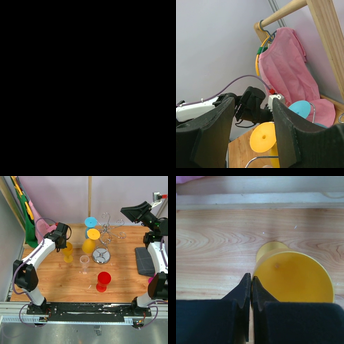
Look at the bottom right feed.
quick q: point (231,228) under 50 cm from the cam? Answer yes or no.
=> yes
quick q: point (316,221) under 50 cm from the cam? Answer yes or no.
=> yes
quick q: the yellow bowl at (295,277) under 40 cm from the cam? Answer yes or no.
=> yes
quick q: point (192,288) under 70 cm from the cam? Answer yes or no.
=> yes
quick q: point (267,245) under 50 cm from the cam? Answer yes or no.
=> yes
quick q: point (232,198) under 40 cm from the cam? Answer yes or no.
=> yes
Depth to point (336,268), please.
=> 29.0 cm.
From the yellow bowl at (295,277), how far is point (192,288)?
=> It's about 25.0 cm.
